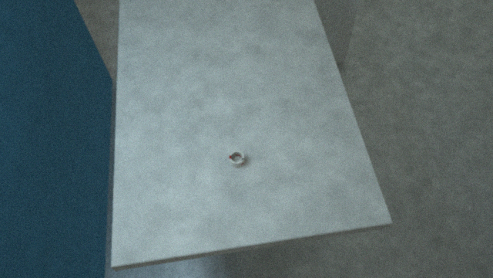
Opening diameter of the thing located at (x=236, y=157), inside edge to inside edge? 2.3 centimeters
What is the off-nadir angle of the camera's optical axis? 32 degrees
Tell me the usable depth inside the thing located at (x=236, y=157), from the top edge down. 1.9 centimeters
